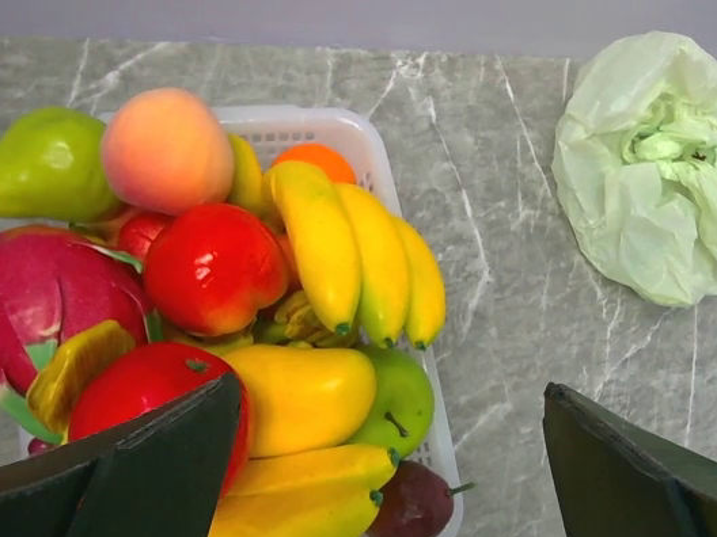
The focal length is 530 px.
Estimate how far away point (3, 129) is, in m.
0.45
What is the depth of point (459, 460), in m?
0.49
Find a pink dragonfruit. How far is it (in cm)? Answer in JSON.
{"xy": [34, 292], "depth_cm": 26.3}
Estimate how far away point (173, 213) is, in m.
0.31
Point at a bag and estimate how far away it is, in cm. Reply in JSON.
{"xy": [656, 163], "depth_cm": 51.5}
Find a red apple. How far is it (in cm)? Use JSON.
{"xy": [213, 267], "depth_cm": 27.9}
